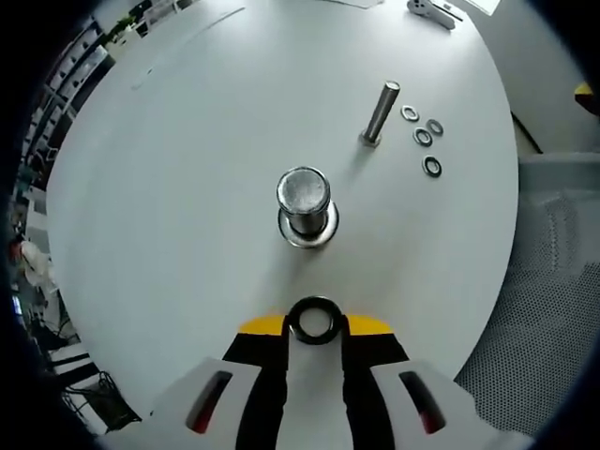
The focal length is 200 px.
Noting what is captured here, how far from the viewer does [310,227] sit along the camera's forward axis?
10.2 centimetres

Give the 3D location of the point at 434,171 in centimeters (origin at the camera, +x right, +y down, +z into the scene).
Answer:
(10.5, -4.8, 14.1)

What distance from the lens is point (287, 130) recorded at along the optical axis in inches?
5.75

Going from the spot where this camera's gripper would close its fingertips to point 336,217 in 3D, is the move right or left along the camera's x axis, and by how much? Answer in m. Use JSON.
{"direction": "right", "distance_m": 0.019}

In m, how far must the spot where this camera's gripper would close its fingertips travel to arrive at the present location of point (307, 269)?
0.024

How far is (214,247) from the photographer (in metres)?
0.134

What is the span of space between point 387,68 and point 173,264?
0.290 metres

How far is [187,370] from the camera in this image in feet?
0.388

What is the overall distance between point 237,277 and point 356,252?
85 millimetres

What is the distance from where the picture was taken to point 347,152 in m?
0.143

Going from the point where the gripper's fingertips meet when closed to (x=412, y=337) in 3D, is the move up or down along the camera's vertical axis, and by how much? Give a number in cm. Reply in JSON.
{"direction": "down", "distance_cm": 3.5}

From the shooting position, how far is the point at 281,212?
13.5 cm

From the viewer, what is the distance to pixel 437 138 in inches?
5.75

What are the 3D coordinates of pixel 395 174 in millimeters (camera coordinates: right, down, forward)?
(65, -41, 141)

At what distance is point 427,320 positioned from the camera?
0.411ft

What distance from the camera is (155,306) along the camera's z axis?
0.126 metres

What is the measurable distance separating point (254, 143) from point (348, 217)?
0.307ft

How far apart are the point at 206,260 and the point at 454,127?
0.862ft

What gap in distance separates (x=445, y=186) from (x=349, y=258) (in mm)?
106

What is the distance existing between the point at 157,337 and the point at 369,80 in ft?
1.066

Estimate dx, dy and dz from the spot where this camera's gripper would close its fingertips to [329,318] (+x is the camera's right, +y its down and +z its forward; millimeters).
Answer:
(15, 11, 2)

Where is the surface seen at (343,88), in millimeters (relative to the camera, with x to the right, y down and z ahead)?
(30, -132, 153)
